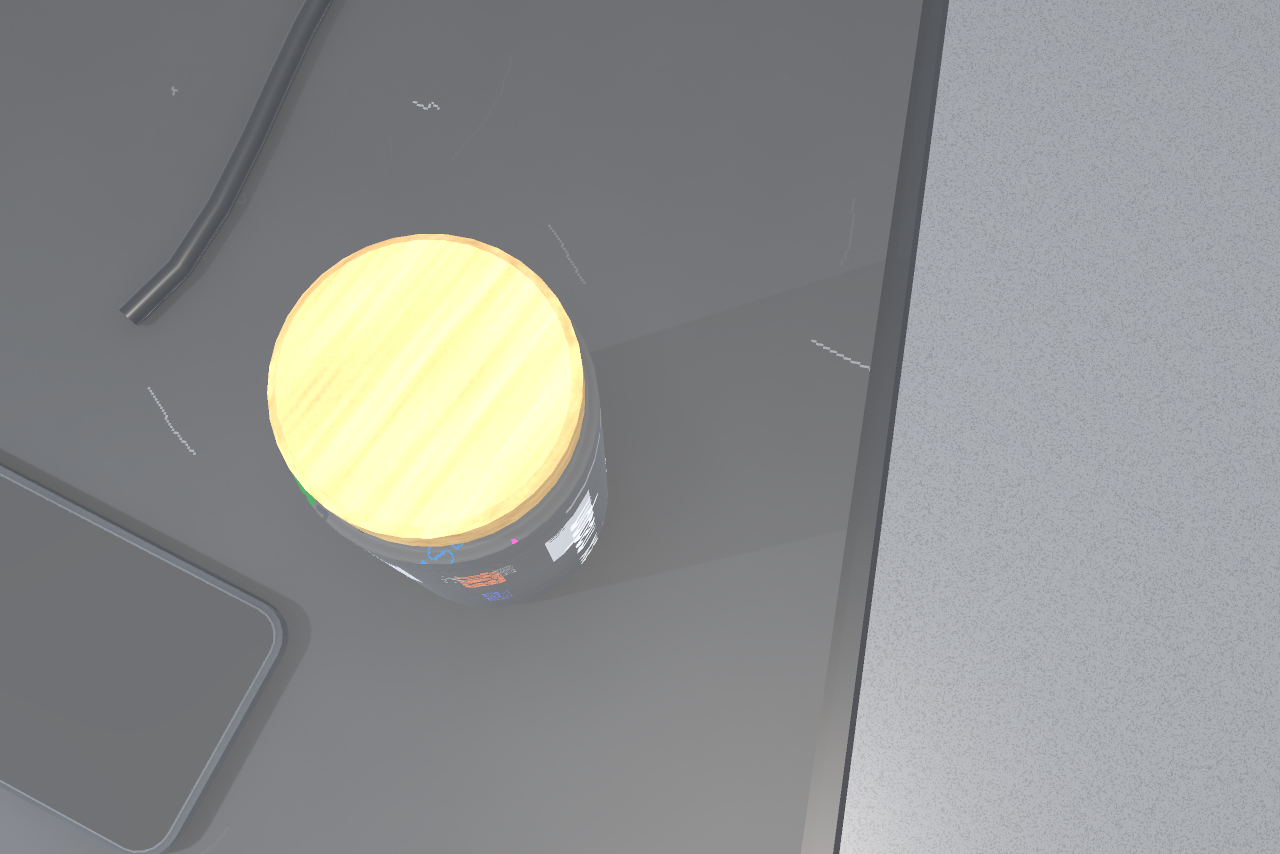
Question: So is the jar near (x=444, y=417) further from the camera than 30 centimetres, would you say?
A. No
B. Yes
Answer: A

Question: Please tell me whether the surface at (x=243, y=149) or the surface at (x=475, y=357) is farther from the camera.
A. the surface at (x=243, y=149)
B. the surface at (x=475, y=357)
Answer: A

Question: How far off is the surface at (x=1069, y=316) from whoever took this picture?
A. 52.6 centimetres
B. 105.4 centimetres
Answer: B

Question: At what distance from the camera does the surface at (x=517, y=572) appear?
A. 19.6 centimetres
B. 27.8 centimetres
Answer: B

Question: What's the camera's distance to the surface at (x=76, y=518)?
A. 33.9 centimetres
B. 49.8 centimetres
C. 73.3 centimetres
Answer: A

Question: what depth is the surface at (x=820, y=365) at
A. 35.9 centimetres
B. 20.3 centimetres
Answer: A

